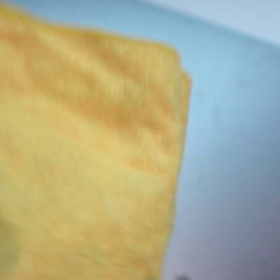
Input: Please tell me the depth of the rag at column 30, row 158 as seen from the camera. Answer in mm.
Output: About 127 millimetres.
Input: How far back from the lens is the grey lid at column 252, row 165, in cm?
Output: About 19.8 centimetres.
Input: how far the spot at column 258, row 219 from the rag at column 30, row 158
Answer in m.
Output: About 0.122 metres.
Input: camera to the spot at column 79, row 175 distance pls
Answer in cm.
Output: About 12.9 centimetres.
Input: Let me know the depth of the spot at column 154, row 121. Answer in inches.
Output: About 5.9 inches.
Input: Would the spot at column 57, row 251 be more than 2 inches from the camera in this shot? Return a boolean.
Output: True
